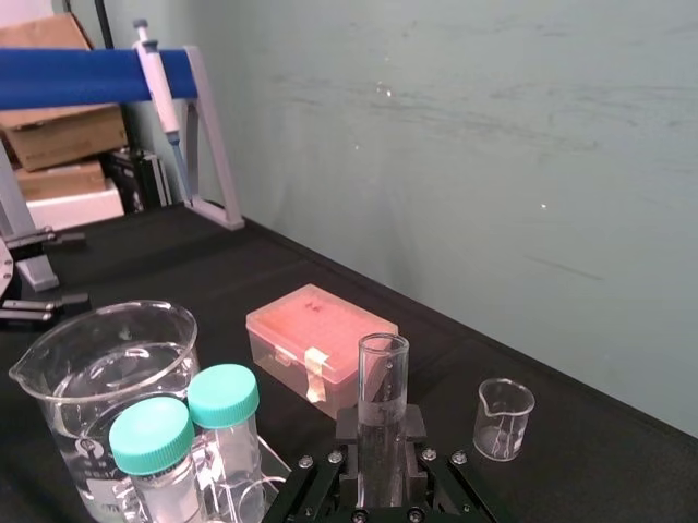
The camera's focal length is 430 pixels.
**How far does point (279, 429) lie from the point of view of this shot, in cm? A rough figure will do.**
35 centimetres

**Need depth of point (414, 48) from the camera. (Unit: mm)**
723 millimetres

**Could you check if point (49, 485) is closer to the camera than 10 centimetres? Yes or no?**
no

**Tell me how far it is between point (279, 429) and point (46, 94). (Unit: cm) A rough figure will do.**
50 centimetres

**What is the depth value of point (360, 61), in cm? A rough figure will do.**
82 centimetres

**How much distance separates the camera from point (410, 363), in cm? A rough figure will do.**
42 centimetres

